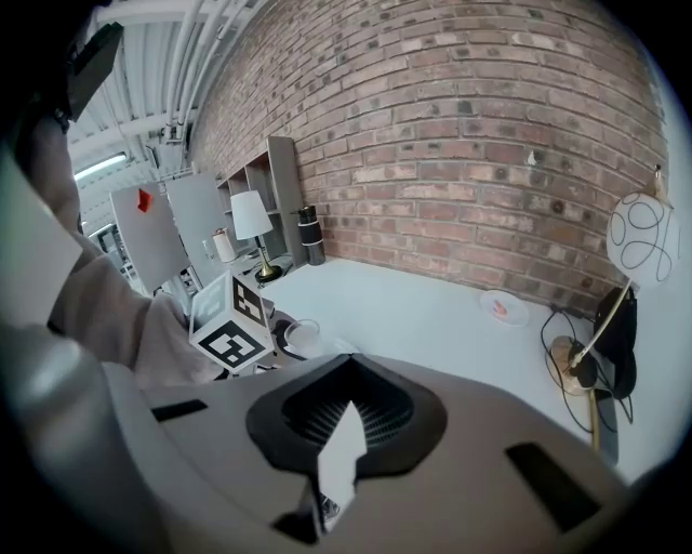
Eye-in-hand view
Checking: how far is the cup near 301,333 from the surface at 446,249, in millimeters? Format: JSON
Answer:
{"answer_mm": 470}
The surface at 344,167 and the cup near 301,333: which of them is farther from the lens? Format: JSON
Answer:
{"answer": "surface at 344,167"}
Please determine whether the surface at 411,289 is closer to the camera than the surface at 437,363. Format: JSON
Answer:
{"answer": false}
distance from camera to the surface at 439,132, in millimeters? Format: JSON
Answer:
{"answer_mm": 322}
